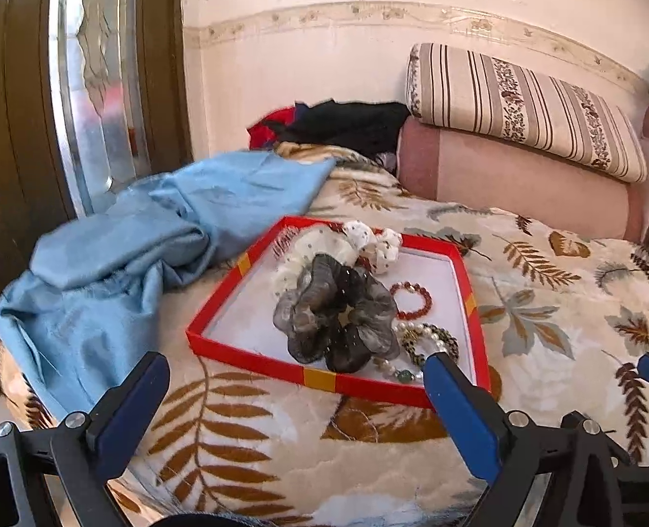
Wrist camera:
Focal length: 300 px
Input: At which pixel can you see a blue cloth, and how far away, in millimetres?
Output: column 128, row 253, 287 millimetres
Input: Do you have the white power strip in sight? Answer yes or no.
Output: no
Input: Point to a grey scrunchie.
Output: column 334, row 314
Input: If you stretched a string from the red tray located at column 246, row 366 straight to the spot at column 122, row 181, how long would it be? Answer in a sentence.
Output: Going straight from the red tray located at column 246, row 366 to the spot at column 122, row 181 covers 977 millimetres.
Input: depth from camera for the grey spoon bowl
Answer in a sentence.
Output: This photo doesn't show any grey spoon bowl.
Input: For the log: distance between the spot at column 530, row 377 and the spot at column 477, row 299? Answer in a sentence.
Output: The distance separating the spot at column 530, row 377 and the spot at column 477, row 299 is roughly 133 millimetres.
